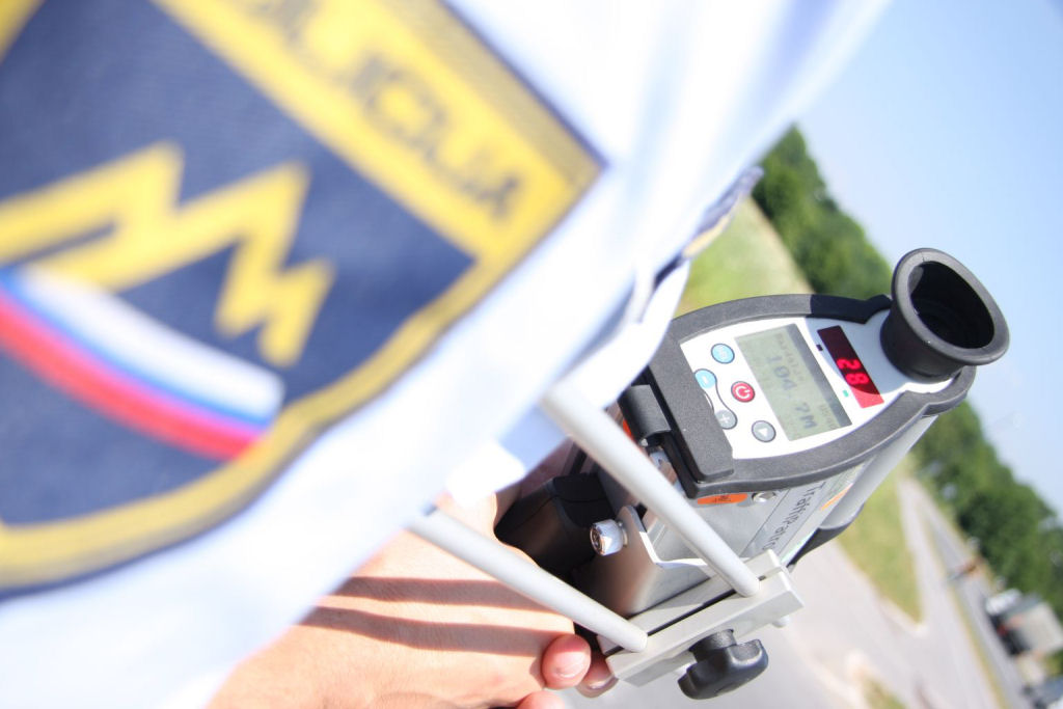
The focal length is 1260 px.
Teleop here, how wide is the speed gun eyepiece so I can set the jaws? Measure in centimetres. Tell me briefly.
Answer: Around 4.6 cm across.
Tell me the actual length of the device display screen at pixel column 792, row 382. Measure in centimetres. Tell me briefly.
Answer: close to 4.6 cm
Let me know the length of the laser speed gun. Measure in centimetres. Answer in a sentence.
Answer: I make the laser speed gun about 19.4 cm.
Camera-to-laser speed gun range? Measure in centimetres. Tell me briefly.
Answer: 44.8 cm, roughly.
